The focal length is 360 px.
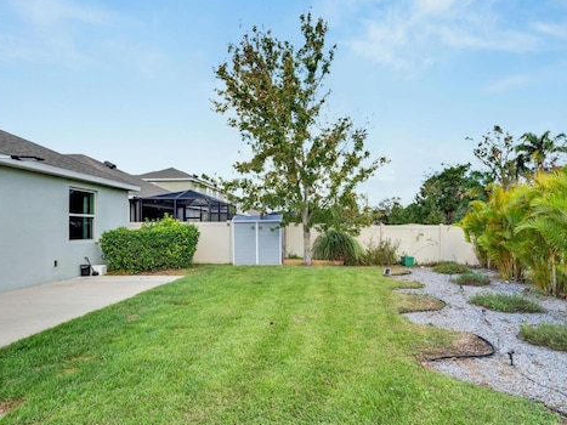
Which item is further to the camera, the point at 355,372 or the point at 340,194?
the point at 340,194

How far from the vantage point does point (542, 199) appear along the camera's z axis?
16.2ft

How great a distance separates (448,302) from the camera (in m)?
5.79

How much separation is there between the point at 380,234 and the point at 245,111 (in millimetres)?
5898

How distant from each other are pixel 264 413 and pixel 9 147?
8.30 metres

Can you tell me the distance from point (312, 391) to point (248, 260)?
31.8ft

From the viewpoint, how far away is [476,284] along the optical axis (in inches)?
298

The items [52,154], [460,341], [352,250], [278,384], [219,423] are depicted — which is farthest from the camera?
[352,250]

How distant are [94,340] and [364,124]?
9.41m

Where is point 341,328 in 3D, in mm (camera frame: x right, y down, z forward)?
(699, 1379, 4227)

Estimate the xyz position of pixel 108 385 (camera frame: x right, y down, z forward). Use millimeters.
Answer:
(-1321, 1321, 2853)

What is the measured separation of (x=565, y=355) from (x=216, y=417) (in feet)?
10.8

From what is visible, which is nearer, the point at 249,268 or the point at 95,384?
the point at 95,384

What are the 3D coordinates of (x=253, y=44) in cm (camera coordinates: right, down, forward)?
(-87, -502, 1115)

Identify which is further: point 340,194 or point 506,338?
point 340,194

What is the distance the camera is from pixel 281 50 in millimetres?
11115

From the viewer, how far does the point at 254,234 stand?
40.0 ft

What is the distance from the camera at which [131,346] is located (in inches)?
148

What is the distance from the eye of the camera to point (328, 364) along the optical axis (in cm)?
310

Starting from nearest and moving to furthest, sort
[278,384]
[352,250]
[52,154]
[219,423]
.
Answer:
[219,423], [278,384], [52,154], [352,250]

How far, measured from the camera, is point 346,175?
36.5 feet

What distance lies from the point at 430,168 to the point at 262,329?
19422 millimetres

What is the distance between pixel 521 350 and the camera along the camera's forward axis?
3.45 m
